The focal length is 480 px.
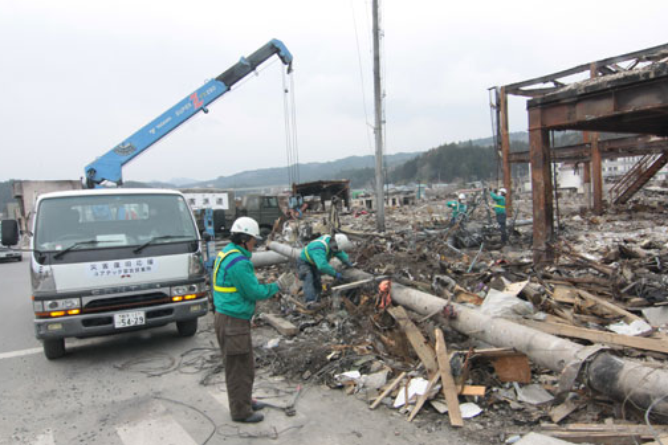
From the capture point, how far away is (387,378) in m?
5.14

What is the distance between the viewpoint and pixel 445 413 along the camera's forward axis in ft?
14.2

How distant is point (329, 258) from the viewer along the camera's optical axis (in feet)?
27.1

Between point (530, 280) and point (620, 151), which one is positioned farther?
point (620, 151)

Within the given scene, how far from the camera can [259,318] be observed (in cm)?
794

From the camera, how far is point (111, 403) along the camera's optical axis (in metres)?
4.97

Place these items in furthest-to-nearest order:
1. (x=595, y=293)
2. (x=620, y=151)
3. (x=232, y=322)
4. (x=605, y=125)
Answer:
(x=620, y=151) > (x=605, y=125) > (x=595, y=293) > (x=232, y=322)

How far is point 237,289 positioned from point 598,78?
8459 mm

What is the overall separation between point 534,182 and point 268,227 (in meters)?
16.6

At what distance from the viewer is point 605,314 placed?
6.18 metres

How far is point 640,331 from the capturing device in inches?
205

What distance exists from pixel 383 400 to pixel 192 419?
185 centimetres

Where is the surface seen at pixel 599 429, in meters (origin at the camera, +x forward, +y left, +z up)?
(3.62, -2.10, -1.64)

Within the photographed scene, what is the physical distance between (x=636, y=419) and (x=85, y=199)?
6.87 metres

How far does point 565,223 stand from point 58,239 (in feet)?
62.4

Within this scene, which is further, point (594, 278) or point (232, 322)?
point (594, 278)

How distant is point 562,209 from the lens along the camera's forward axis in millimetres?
29508

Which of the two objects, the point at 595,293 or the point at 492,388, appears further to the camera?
the point at 595,293

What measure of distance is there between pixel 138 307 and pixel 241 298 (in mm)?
2484

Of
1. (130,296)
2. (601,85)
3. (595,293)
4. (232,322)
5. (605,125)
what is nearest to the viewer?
(232,322)

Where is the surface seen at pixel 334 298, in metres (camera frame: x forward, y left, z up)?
(7.80, -0.01, -1.26)

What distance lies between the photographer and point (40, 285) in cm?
585

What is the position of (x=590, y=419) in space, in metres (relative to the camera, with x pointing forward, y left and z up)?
(3.93, -2.19, -1.69)
